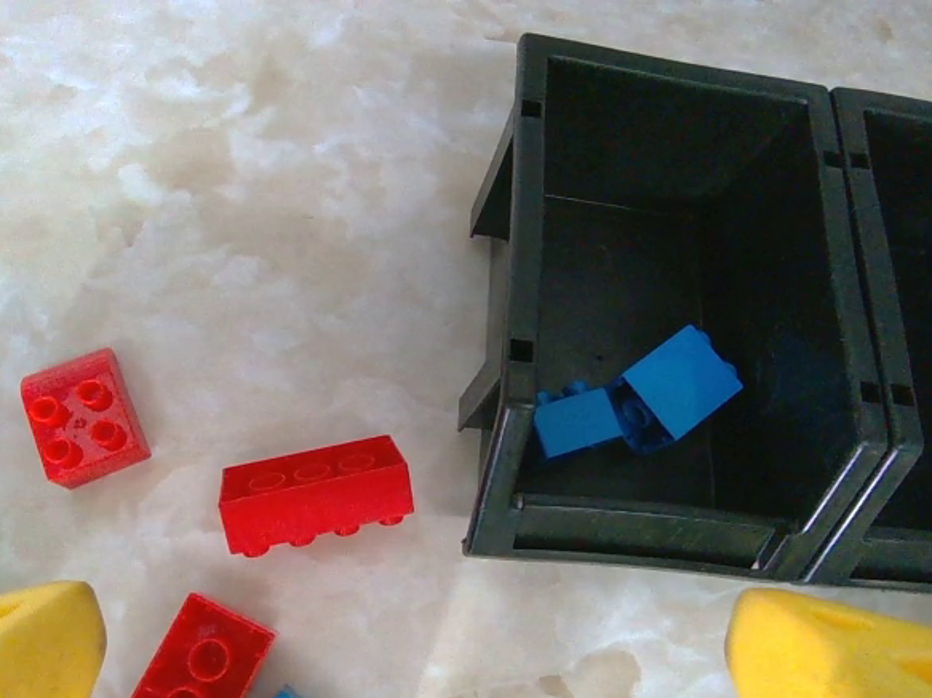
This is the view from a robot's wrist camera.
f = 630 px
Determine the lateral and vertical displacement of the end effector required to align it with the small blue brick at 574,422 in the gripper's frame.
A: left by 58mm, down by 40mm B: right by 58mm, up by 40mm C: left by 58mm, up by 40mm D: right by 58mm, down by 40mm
D
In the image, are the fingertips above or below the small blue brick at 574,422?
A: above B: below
B
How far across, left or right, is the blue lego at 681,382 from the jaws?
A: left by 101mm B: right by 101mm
B
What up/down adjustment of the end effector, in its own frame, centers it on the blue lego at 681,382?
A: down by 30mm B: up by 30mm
A
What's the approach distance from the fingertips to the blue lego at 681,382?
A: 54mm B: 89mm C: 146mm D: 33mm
C
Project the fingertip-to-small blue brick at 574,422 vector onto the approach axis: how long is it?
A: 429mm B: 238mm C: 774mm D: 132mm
D
